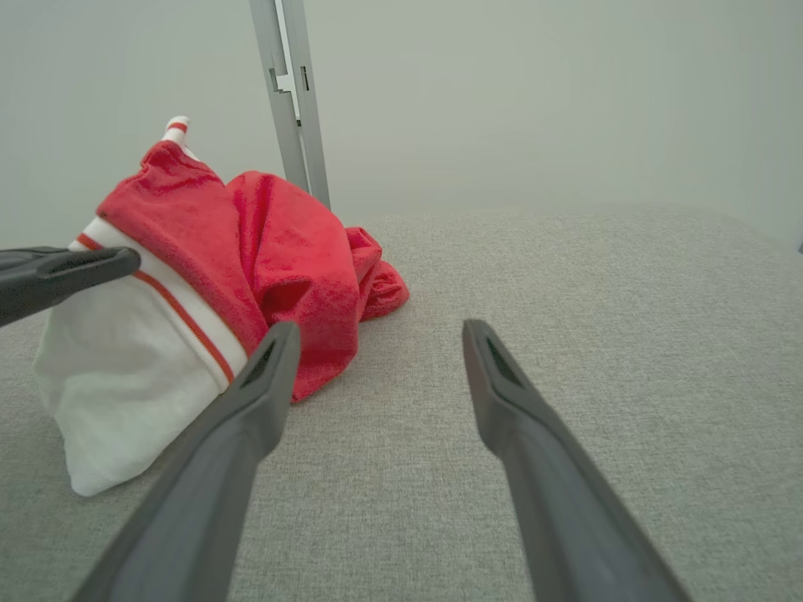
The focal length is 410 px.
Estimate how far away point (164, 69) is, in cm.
67.9
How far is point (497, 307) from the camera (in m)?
0.297
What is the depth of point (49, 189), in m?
0.809
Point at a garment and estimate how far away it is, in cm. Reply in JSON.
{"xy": [255, 262], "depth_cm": 21.5}
